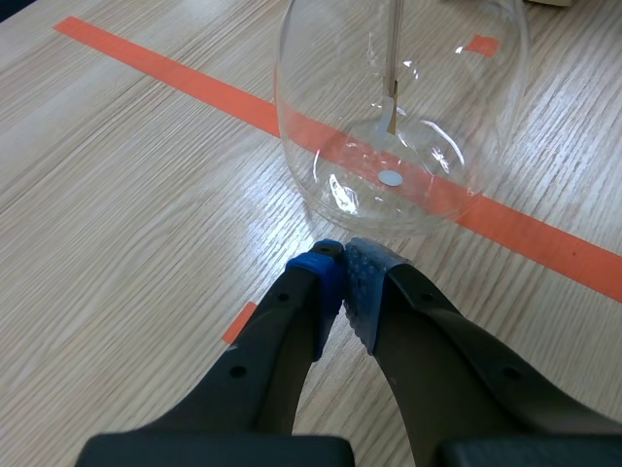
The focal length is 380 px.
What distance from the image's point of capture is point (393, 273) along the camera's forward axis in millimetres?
98

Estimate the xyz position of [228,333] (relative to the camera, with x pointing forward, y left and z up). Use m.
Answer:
(0.162, 0.036, -0.039)

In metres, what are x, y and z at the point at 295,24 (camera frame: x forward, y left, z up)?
(0.267, 0.013, 0.153)

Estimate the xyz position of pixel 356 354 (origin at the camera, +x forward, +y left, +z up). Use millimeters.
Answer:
(150, -16, -44)

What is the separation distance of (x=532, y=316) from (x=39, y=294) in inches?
8.78

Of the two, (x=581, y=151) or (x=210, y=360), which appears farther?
(x=581, y=151)

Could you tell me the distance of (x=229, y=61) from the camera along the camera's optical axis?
0.258 m

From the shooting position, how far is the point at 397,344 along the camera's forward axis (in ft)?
0.315

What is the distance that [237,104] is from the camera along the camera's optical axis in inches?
9.24

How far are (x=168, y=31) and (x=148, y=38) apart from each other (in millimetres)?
16

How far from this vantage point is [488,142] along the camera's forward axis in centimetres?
19.2

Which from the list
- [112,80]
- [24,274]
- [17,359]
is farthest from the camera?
[112,80]

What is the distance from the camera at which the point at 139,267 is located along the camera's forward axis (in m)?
0.185

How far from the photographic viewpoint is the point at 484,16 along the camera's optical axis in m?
0.243

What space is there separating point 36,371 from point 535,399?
19.2 cm

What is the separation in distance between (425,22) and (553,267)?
181 mm

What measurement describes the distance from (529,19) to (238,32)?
0.193m

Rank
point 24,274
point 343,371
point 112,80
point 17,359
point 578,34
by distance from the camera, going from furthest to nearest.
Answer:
point 112,80 → point 578,34 → point 24,274 → point 17,359 → point 343,371

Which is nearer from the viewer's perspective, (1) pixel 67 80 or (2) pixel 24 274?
(2) pixel 24 274

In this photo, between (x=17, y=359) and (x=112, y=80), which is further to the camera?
(x=112, y=80)

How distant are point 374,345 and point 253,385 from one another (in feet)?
0.177

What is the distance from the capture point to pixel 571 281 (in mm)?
151

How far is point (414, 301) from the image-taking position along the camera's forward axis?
8.8cm
